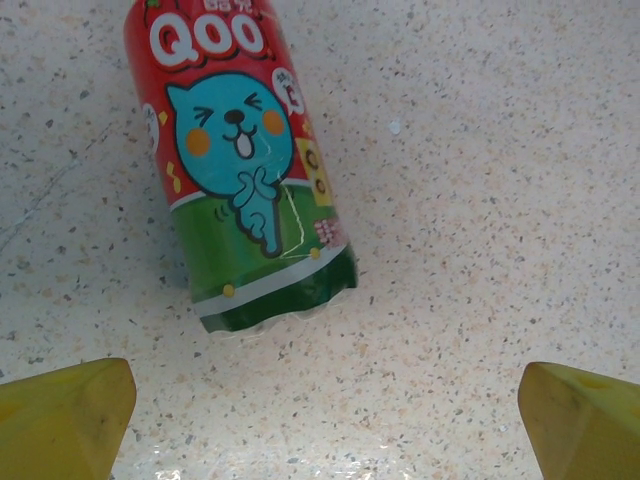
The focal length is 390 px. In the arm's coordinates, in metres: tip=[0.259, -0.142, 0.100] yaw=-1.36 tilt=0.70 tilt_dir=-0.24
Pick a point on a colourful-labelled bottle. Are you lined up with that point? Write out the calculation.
Colourful-labelled bottle: at (245, 170)
Where the gripper would land if lowered straight down: (259, 341)
Offset right in the image ≈ -0.017 m
Offset up in the image ≈ 0.060 m
Image right, in the arm's axes = (cos(yaw), sin(yaw)) = (cos(-1.36), sin(-1.36)) = (0.209, -0.978)
Image up, in the arm's axes = (-sin(yaw), cos(yaw)) = (0.978, 0.209)
Move = offset right · image right + offset up · image up = -0.017 · (0.209, -0.978) + 0.060 · (0.978, 0.209) = (0.055, 0.029) m
New position = tip + move = (0.259, -0.142) + (0.055, 0.029) = (0.314, -0.113) m
Length of the move = √(0.055² + 0.029²) = 0.062 m
Lined up (within 0.02 m)? 0.062 ≥ 0.02, so no
